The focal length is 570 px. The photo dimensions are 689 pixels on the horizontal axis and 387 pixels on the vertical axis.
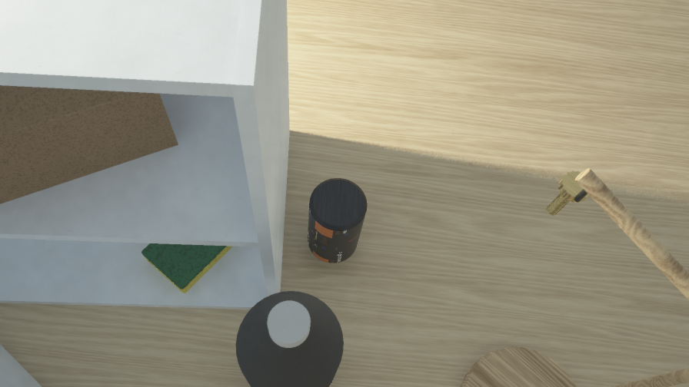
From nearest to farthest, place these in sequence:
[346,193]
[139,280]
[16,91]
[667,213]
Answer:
[16,91], [346,193], [139,280], [667,213]

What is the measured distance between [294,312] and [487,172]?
1.631ft

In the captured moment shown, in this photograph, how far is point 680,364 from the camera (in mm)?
721

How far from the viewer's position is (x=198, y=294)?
0.702 m

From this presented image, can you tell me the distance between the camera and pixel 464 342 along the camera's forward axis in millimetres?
712

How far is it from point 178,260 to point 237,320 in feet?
0.338

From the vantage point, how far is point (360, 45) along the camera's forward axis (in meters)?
0.901

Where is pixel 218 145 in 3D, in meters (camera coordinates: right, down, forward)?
(-0.117, -0.045, 0.533)

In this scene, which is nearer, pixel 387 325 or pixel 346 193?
pixel 346 193

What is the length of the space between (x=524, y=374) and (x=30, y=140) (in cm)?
58.1

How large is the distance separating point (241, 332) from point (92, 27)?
0.262 meters

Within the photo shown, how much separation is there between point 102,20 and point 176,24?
0.125ft

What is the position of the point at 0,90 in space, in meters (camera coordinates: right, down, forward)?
(-0.263, -0.079, 0.437)

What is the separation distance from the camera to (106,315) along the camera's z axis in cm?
69.3

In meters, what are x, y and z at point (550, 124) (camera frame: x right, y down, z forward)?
(0.311, -0.105, 0.864)

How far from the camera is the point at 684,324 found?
2.441 feet

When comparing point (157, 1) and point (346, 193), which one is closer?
point (157, 1)

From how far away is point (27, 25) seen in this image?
29.5 centimetres

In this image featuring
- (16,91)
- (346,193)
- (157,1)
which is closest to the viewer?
(157,1)

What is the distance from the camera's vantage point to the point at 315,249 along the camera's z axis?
0.718 meters

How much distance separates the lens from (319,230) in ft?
2.152

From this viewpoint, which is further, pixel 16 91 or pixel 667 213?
pixel 667 213

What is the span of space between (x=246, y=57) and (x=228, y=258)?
46.5 centimetres
